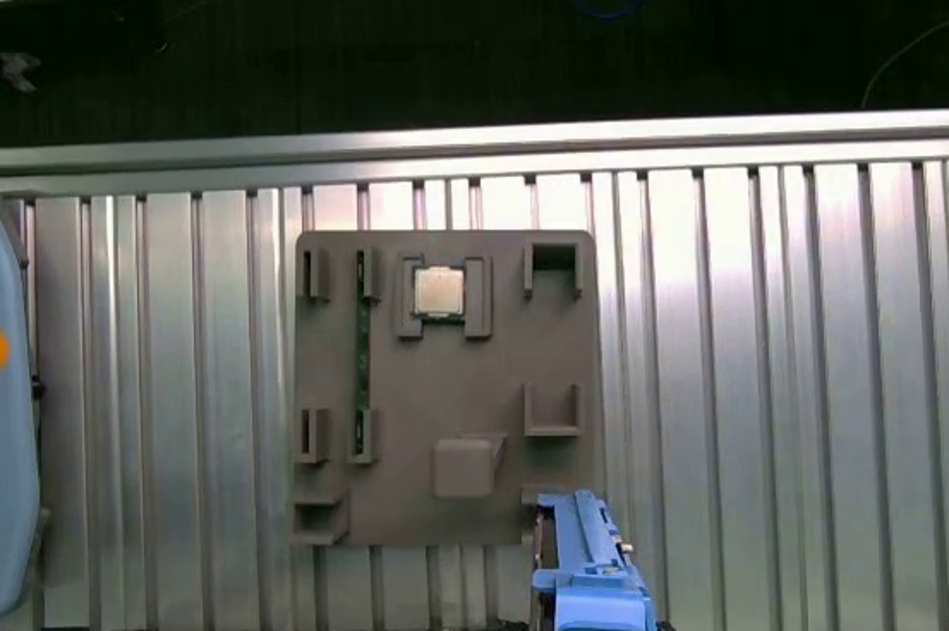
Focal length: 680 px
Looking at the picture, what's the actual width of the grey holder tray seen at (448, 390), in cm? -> 21 centimeters
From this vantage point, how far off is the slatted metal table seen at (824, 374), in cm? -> 48 centimeters
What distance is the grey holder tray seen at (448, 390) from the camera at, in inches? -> 18 inches
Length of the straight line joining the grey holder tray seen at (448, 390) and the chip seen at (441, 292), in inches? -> 3 inches
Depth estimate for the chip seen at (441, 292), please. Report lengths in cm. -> 46 centimeters
